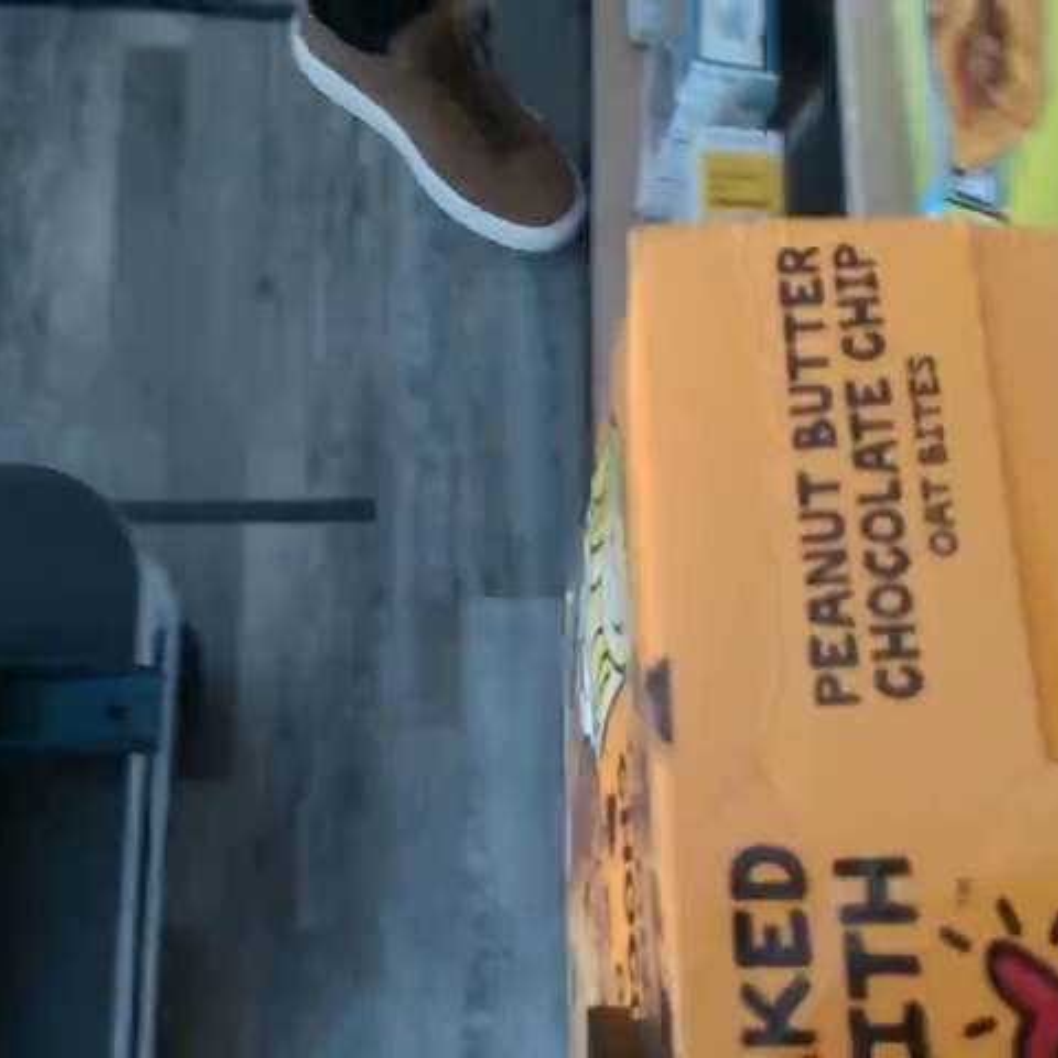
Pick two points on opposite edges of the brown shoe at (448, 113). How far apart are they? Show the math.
True size ≈ 10.0 cm
Edge pixels: (404, 159), (490, 71)
Size in the image = √((490 − 404)² + (159 − 71)²) = 123 px
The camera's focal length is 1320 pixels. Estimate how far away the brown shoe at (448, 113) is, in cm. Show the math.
Distance from the camera = focal length × true size / size in the image = 1320 × 10.0 / 123 = 107.3 cm
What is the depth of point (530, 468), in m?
1.087
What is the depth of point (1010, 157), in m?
0.290
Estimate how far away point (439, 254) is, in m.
1.134
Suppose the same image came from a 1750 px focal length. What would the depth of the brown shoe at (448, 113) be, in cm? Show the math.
Distance from the camera = focal length × true size / size in the image = 1750 × 10.0 / 123 = 142.3 cm
